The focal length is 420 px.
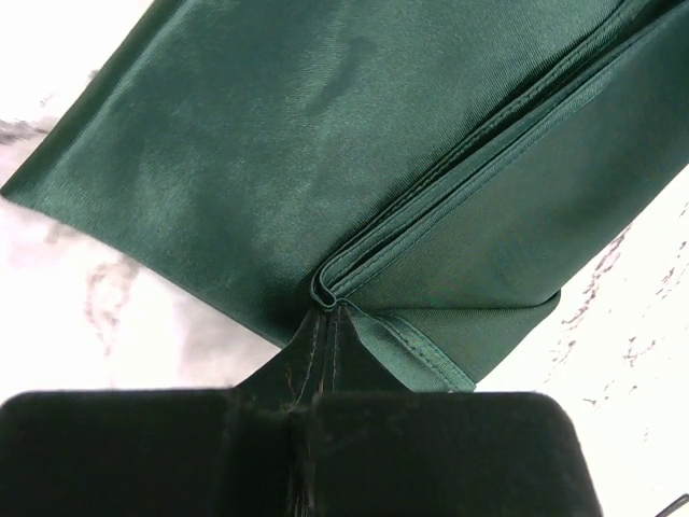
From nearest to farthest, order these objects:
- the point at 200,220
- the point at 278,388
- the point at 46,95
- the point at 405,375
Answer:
1. the point at 278,388
2. the point at 46,95
3. the point at 200,220
4. the point at 405,375

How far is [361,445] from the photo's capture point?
31 millimetres

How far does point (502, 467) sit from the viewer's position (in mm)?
30

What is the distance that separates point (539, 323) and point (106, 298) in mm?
177

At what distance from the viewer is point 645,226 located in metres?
0.19

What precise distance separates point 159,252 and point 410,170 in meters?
0.09

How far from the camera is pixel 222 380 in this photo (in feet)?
0.50

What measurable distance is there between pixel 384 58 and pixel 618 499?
1.106ft

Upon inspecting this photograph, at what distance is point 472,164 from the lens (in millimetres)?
151

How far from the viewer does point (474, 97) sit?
143mm

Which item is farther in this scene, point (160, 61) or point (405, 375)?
point (405, 375)

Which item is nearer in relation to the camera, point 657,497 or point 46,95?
point 46,95

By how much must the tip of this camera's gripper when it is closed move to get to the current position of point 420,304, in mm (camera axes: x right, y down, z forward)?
(35, -2, 18)

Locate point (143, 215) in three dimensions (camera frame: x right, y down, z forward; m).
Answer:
(-0.059, -0.013, 0.122)

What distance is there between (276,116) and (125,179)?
0.05 m

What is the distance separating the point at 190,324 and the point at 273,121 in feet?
0.23

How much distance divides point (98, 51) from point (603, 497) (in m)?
0.37

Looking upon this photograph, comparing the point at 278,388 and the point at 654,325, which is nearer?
the point at 278,388

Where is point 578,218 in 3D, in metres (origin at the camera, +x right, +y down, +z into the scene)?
(0.096, -0.018, 0.175)

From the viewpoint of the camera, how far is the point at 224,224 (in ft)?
0.43

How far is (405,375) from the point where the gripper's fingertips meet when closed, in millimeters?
48

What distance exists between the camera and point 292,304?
14.9 cm

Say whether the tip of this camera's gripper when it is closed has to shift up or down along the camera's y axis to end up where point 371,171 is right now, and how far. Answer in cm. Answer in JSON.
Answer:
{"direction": "up", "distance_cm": 4.9}

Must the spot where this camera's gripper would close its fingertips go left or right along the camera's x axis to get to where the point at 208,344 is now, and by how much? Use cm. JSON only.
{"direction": "left", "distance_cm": 4.2}

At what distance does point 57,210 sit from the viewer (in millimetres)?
113

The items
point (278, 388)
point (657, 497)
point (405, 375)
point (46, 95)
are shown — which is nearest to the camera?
point (278, 388)

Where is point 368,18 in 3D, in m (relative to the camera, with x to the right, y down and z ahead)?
(0.006, -0.070, 0.121)
